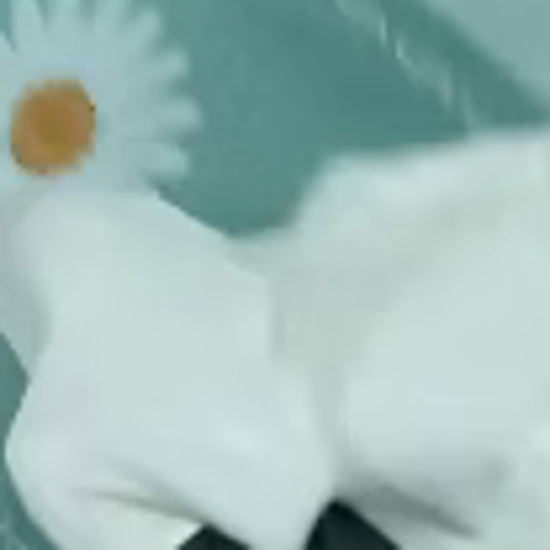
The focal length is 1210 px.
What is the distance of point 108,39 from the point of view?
496 mm

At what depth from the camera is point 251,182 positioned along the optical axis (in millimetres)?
464

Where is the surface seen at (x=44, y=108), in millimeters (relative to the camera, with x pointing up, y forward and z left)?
(69, 502, 95)

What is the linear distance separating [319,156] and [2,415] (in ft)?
0.55

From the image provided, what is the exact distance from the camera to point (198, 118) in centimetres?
47.6

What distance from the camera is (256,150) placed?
0.47 metres

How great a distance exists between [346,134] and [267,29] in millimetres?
55

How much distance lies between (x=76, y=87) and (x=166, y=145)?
0.164 ft

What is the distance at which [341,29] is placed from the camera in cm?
46.0

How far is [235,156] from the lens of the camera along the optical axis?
46.8cm

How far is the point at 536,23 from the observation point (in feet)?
1.42

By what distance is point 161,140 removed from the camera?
481mm

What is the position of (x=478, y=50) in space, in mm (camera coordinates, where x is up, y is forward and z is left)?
(81, 439, -73)

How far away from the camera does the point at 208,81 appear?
47.7 centimetres

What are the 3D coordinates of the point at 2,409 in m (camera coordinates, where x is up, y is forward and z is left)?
(-0.055, 0.489, 0.110)
